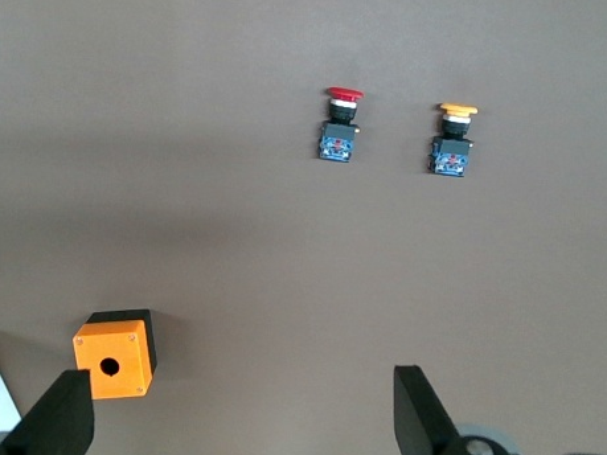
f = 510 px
<question>With respect to the gripper, is the orange box near x=113, y=345 located on the left or on the right?</question>
<answer>Left.</answer>
<question>How far in front of the tool tip does the orange box near x=113, y=345 sit along the gripper's axis, ignoring sideways offset, in centimeters?</question>
<answer>Roughly 38.1cm.</answer>
